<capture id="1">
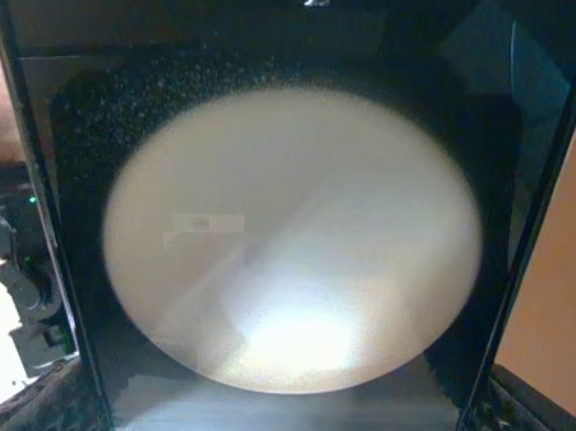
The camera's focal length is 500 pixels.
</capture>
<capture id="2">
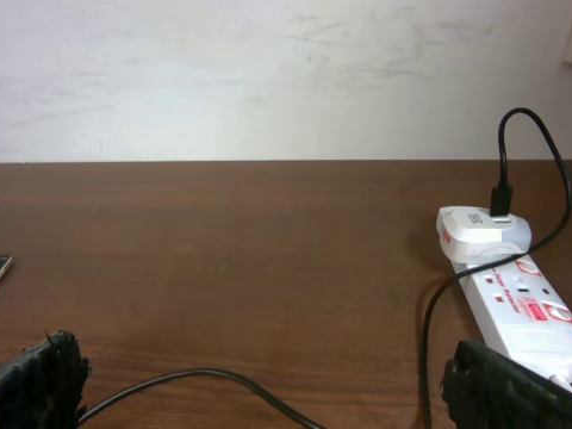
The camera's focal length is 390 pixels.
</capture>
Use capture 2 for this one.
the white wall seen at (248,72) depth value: 56.1 centimetres.
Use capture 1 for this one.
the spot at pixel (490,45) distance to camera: 5.8 centimetres.
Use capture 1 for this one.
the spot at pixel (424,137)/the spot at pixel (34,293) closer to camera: The spot at pixel (424,137).
